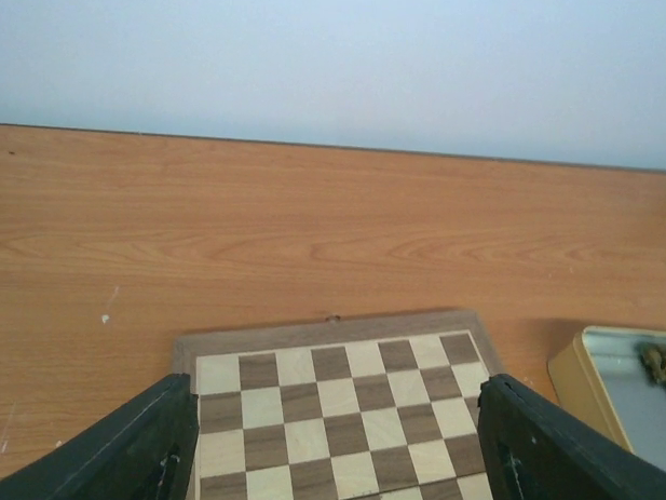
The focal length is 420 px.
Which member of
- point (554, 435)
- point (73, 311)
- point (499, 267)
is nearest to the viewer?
point (554, 435)

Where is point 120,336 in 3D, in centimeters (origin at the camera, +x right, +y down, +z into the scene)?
(-18.8, 7.6, 37.2)

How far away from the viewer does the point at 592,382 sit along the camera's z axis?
1.181 feet

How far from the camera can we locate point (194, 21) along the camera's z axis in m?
0.485

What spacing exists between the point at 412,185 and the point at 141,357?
0.399 metres

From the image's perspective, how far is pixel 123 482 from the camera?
0.213ft

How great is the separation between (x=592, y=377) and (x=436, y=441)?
0.151m

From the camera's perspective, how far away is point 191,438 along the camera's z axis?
9.3cm

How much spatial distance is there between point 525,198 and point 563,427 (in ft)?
1.977

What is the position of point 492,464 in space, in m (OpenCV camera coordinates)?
(0.033, 0.045, 0.087)

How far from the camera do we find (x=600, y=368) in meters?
0.429

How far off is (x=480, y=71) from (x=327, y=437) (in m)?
0.505

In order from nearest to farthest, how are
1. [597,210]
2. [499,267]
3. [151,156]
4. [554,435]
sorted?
[554,435] < [499,267] < [151,156] < [597,210]

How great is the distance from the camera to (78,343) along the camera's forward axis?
361 mm

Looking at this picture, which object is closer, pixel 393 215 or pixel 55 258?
pixel 55 258

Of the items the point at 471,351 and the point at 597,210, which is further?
the point at 597,210

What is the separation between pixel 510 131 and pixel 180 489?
0.690 metres

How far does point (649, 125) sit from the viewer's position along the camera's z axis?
26.68 inches

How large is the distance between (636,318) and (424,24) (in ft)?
1.415

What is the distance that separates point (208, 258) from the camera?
0.444 metres

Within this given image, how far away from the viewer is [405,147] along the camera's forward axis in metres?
0.659

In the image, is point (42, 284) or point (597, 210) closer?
point (42, 284)

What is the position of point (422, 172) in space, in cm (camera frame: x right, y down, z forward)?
(12.9, -11.2, 60.8)
